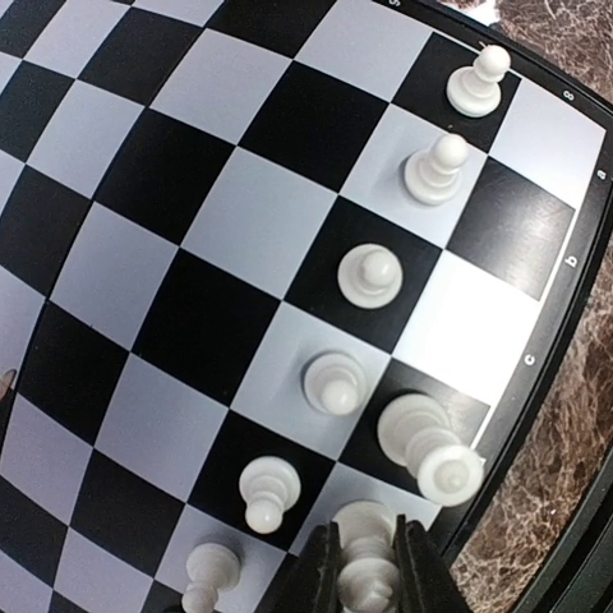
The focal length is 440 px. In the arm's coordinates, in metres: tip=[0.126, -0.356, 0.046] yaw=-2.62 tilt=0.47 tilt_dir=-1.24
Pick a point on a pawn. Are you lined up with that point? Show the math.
Pawn: at (268, 482)
Spot straight below the gripper: (368, 540)
Gap right in the image ≈ -0.024 m
Gap up in the image ≈ 0.013 m
Image right, in the arm's axes = (cos(yaw), sin(yaw)) = (cos(-2.62), sin(-2.62)) = (-0.867, -0.498)
Image up, in the arm's axes = (-sin(yaw), cos(yaw)) = (0.498, -0.867)
Move = gap right × image right + gap up × image up = -0.024 × (-0.867, -0.498) + 0.013 × (0.498, -0.867) = (0.027, 0.001) m
Goal = tip + move = (0.126, -0.356) + (0.027, 0.001) = (0.153, -0.355) m
Length of the move = √(0.027² + 0.001²) = 0.027 m
Lined up (within 0.02 m)? 0.027 ≥ 0.02, so no
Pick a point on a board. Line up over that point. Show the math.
Board: at (178, 165)
Spot straight below the gripper: (368, 540)
Gap right in the image ≈ -0.049 m
Gap up in the image ≈ 0.095 m
Image right, in the arm's axes = (cos(yaw), sin(yaw)) = (cos(-2.62), sin(-2.62)) = (-0.867, -0.498)
Image up, in the arm's axes = (-sin(yaw), cos(yaw)) = (0.498, -0.867)
Move = gap right × image right + gap up × image up = -0.049 × (-0.867, -0.498) + 0.095 × (0.498, -0.867) = (0.090, -0.058) m
Goal = tip + move = (0.126, -0.356) + (0.090, -0.058) = (0.216, -0.414) m
Length of the move = √(0.090² + (-0.058)²) = 0.107 m
Lined up already (within 0.02 m)? 0.107 ≥ 0.02, so no
